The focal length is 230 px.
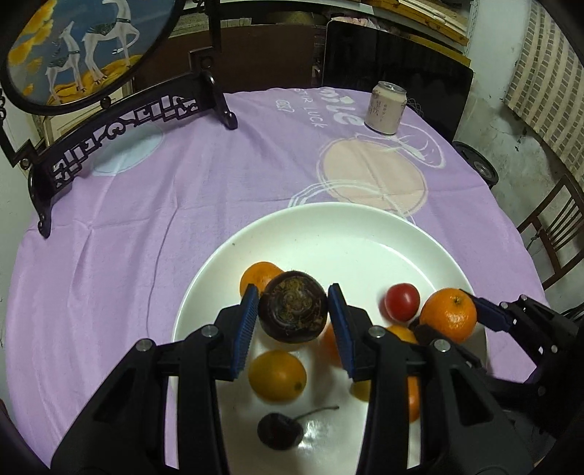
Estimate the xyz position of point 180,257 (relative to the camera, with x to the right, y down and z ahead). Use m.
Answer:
(-0.105, 0.024, 0.192)

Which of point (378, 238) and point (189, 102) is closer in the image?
point (378, 238)

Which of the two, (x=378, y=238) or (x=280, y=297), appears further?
(x=378, y=238)

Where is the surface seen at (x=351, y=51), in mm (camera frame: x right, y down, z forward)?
(667, -2020, 1855)

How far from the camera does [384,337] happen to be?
7.3 cm

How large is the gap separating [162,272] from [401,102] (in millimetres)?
417

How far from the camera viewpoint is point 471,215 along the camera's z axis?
9.82 inches

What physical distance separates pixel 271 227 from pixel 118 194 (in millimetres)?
234

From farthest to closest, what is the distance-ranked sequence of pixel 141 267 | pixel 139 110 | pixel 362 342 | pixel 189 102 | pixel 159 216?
pixel 189 102 → pixel 139 110 → pixel 159 216 → pixel 141 267 → pixel 362 342

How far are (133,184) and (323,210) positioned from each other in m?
0.260

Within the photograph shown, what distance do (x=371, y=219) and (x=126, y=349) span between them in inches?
9.89

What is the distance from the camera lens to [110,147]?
30.1 centimetres

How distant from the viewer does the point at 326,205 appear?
0.647ft

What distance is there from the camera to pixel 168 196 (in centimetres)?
23.3

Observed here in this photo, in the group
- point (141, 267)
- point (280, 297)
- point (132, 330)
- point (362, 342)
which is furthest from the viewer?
point (141, 267)

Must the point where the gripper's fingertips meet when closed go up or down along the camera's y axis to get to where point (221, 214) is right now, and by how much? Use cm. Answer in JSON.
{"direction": "up", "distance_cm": 5.3}

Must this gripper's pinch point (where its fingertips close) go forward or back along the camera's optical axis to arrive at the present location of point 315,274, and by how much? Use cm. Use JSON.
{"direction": "forward", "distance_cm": 5.8}

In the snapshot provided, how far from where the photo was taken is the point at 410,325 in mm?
158

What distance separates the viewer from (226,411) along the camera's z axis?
116 millimetres

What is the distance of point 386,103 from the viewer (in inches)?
12.20

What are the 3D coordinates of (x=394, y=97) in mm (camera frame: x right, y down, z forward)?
(173, -226, 299)

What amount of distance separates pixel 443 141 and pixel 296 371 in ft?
1.596

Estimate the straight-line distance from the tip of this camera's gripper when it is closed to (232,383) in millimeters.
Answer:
86

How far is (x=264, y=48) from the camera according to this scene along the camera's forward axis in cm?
71.7

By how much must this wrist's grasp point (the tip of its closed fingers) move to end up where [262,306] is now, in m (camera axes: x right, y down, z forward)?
(-0.016, 0.006, -0.014)

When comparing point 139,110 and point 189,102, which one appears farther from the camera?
point 189,102

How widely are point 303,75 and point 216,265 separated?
1016 mm
